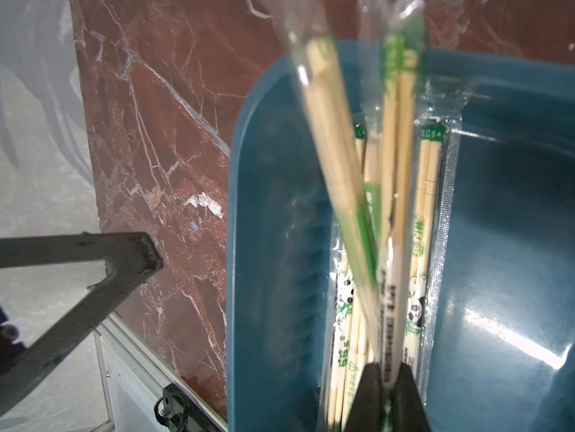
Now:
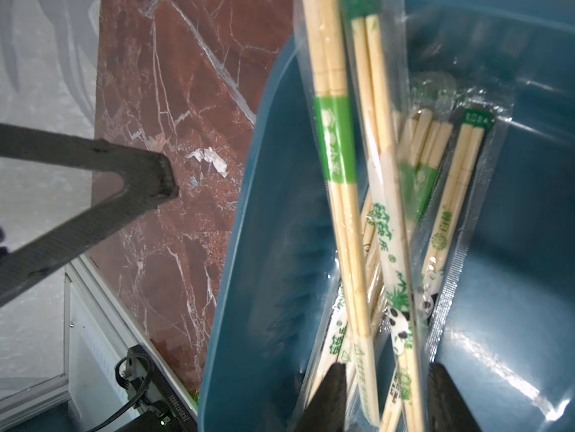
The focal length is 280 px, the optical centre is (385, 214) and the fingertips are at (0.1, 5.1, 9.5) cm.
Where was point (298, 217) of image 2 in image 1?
[290, 248]
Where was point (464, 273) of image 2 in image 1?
[446, 267]
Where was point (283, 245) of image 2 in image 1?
[281, 276]
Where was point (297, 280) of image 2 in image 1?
[299, 305]
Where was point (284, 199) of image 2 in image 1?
[272, 238]
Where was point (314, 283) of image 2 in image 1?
[314, 304]
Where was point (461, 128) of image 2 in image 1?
[420, 144]
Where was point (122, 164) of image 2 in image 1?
[107, 250]
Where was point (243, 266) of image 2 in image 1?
[250, 300]
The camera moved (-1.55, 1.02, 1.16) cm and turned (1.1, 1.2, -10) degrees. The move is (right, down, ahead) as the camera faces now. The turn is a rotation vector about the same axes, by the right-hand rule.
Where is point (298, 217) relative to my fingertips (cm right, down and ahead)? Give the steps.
Match in image 1: (290, 248)
Lens distortion: small
With the camera's turn undone = (290, 248) rotated by (-1.1, -1.2, 10) degrees = (278, 236)
Disparity in x = 278 - 298 = -20 px
Pixels from centre = 278 - 385 = -107 px
Depth = (focal length * move right - pixels from centre * move ahead) / disparity = (280 * (-1.55) - (-107) * 1.16) / (-20) = (-434 - (-124.12)) / (-20) = -309.88 / (-20) = 15.5 cm
Right of the camera = (x - centre x) * depth / focal length = (298 - 385) * 15.5 / 280 = -4.8 cm
Down from the camera = (y - centre y) * depth / focal length = (217 - 214) * 15.5 / 280 = 0.2 cm
From the fingertips = (right, down, depth) - fingertips = (-4.8, 0.2, 15.5) - (0.1, 5.1, 9.5) = (-4.9, -4.9, 6.0) cm
Would closing now pinch that exact spot? no
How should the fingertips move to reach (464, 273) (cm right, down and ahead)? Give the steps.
Match in image 1: (446, 267)
Lens distortion: small
With the camera's turn undone = (446, 267) rotated by (-1.1, -1.2, 10) degrees = (430, 282)
Disparity in x = 430 - 464 = -34 px
Pixels from centre = 430 - 385 = 45 px
Depth = (focal length * move right - pixels from centre * move ahead) / disparity = (280 * (-1.55) - 45 * 1.16) / (-34) = (-434 - 52.2) / (-34) = -486.2 / (-34) = 14.3 cm
Right of the camera: about 4.1 cm
Down from the camera: about 2.8 cm
From the fingertips = (right, down, depth) - fingertips = (4.1, 2.8, 14.3) - (0.1, 5.1, 9.5) = (4.0, -2.3, 4.8) cm
Would closing now pinch that exact spot? no
